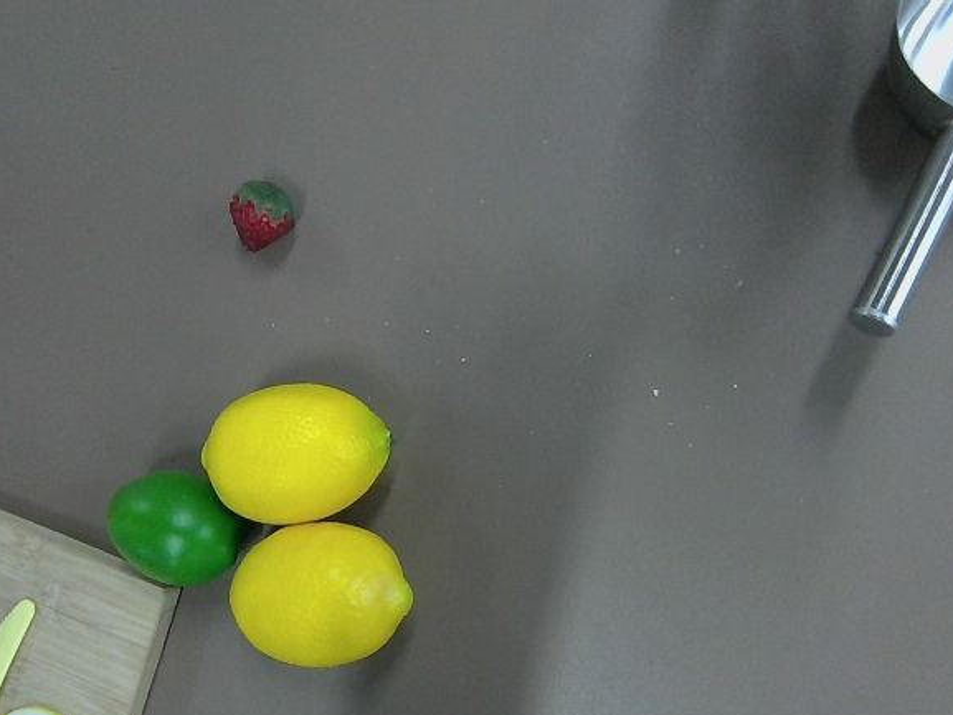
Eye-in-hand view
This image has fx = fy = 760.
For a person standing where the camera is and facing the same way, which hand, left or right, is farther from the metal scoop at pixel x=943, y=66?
Left.
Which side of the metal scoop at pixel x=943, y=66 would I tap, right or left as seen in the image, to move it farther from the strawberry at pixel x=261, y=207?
Left.
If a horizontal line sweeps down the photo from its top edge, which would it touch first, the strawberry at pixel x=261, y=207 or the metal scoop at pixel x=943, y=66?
The metal scoop.
